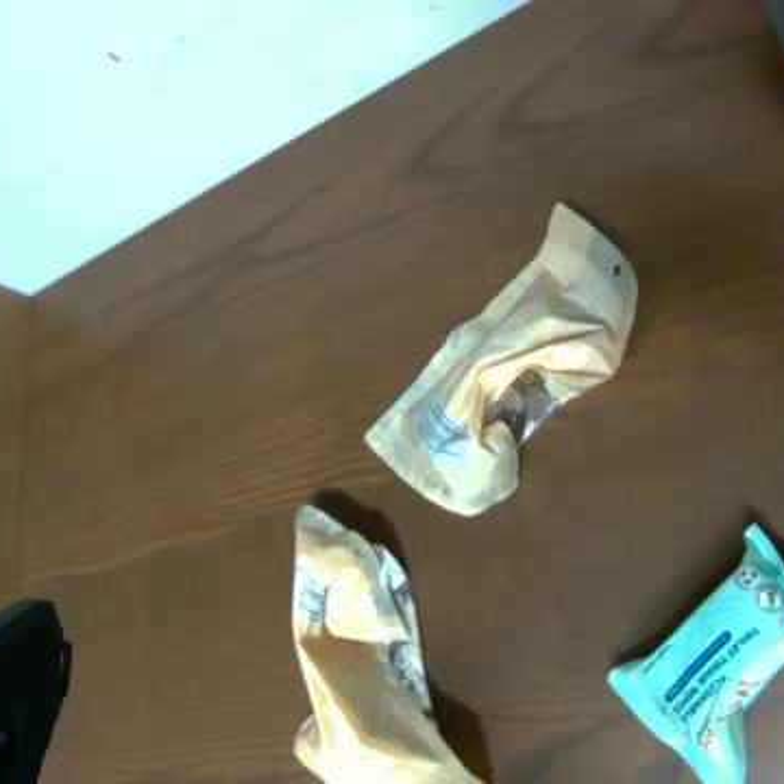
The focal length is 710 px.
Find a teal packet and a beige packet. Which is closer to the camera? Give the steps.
Teal packet: at (754, 630), depth ≈ 35.2 cm
Beige packet: at (536, 349), depth ≈ 44.2 cm
Compare the depths: 35.2 < 44.2
Closer: teal packet
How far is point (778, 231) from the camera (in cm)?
43.7
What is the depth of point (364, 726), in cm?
43.8
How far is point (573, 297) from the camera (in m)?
0.476
